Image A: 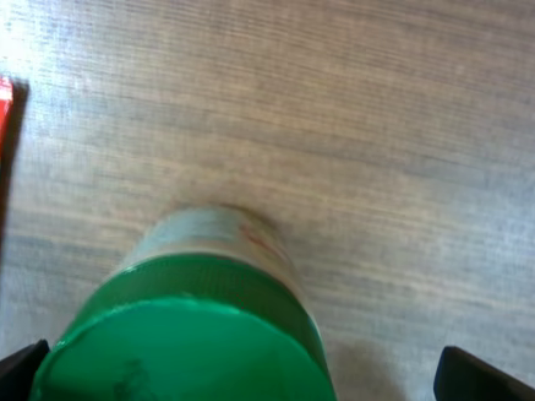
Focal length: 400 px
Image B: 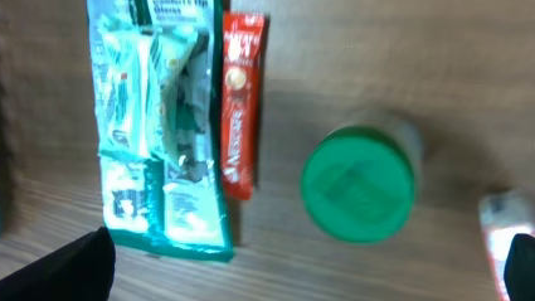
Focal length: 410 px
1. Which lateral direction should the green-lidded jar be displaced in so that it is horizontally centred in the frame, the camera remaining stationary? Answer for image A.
right
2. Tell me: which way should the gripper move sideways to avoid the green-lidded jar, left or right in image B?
left
